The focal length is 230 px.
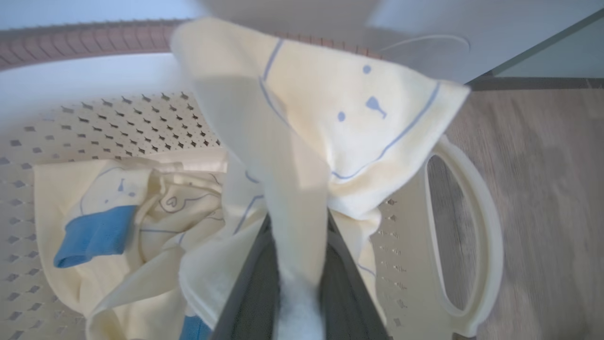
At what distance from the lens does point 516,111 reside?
1.479 ft

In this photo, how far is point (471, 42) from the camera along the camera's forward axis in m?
0.186

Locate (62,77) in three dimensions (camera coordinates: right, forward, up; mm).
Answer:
(-138, 125, 50)

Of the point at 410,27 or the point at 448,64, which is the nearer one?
the point at 410,27

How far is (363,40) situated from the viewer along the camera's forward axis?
0.165 m

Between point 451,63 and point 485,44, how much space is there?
3.3 cm

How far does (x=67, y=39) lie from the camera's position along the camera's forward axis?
11.0cm

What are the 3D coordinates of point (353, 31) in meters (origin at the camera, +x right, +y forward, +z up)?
(0.034, 0.152, 0.088)

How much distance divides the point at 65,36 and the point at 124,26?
0.094 ft

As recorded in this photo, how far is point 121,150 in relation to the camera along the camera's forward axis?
19.9 cm

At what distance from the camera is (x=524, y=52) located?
0.218 m

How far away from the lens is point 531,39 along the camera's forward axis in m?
0.193

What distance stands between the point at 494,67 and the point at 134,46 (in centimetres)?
33.4

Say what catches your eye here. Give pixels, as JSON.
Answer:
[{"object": "clothes", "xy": [141, 213]}, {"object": "bright blue cuff", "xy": [89, 234]}, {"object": "pale yellow garment", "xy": [358, 123]}]

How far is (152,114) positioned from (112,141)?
0.051 meters

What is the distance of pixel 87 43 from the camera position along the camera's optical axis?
11.3 cm

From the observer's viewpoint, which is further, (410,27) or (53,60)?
(410,27)

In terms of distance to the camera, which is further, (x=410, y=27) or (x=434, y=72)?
(x=434, y=72)
